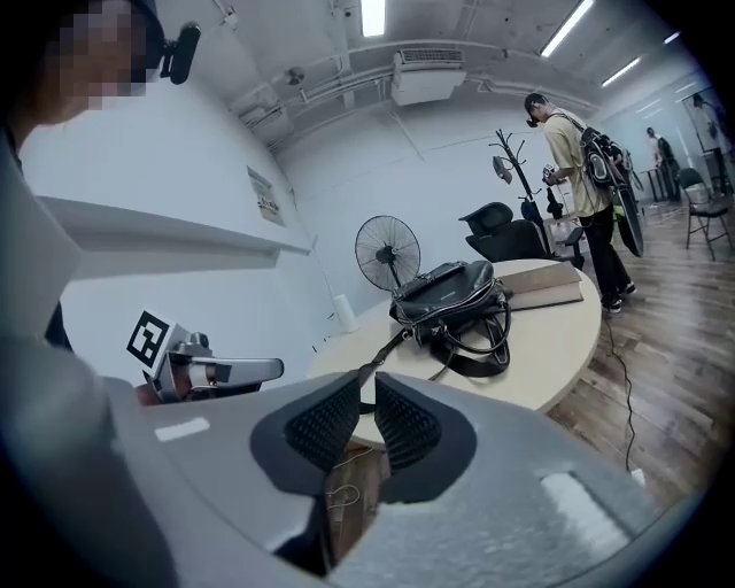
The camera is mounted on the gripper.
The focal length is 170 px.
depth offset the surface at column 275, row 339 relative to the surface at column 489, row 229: 21 centimetres
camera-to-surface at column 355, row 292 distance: 196 centimetres
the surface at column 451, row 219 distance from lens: 186 centimetres
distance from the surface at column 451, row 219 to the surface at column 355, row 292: 143 centimetres
